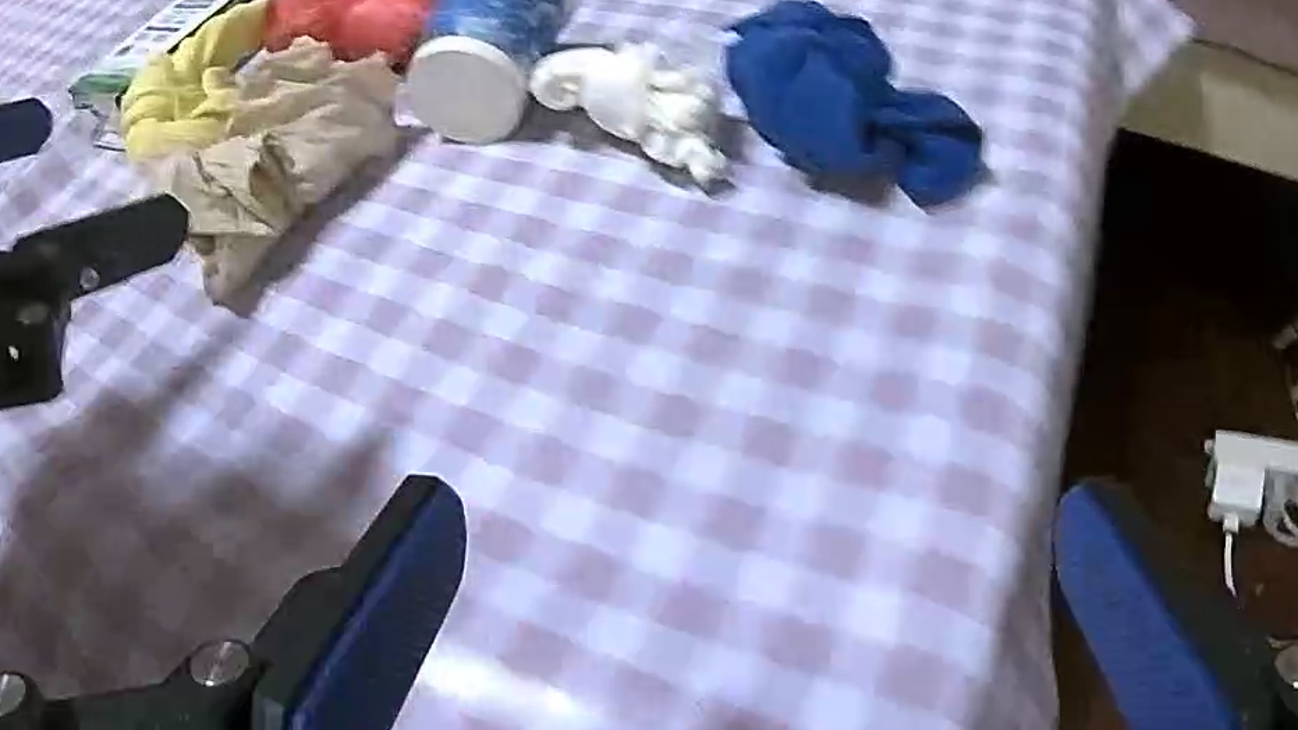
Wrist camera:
Question: Between the beige cloth located at column 311, row 114 and the knotted blue terry towel located at column 805, row 70, what's the distance? No need to be exact.
Answer: 20 cm

Question: What's your best estimate of how long the knotted blue terry towel is? No need to be exact.
Answer: 11 cm

Question: Depth of the knotted blue terry towel from the viewer? No need to be exact.
Answer: 31 cm

